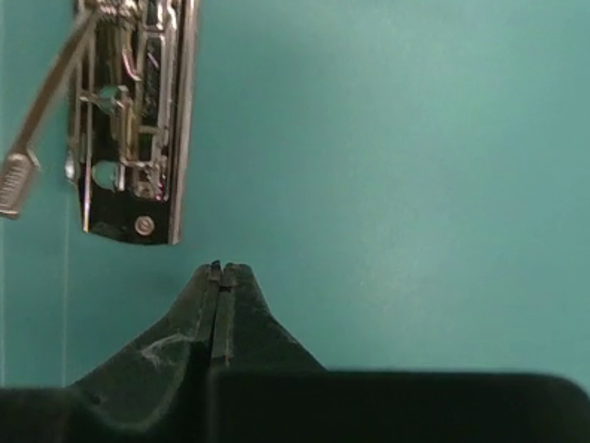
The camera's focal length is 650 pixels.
Prompt: Give me the range from the camera to the point at x=358, y=70.
a) 127 millimetres b) 186 millimetres
Response: b)

Prompt: How far do you reckon the point at x=40, y=36 is from the point at x=523, y=11?
a) 137 millimetres b) 282 millimetres
Response: a)

Prompt: What's the straight distance from the point at x=358, y=70 over to the point at x=70, y=358?
a) 83 millimetres b) 127 millimetres
Response: b)

Prompt: Is the point at x=48, y=214 out past 100 millimetres from the camera?
a) No b) Yes
Response: b)

Prompt: What's the distance to the point at x=380, y=66 from the camera position?
a) 186 millimetres b) 287 millimetres
Response: a)

Prompt: Give me the range from the camera to the point at x=40, y=36.
a) 176 millimetres b) 101 millimetres
Response: a)

Prompt: Could you estimate how far the point at x=523, y=11 is from the camera?
a) 128 millimetres b) 185 millimetres
Response: b)

Prompt: Check: the point at x=280, y=103 nearer than 400 millimetres to camera?
a) Yes b) No
Response: a)

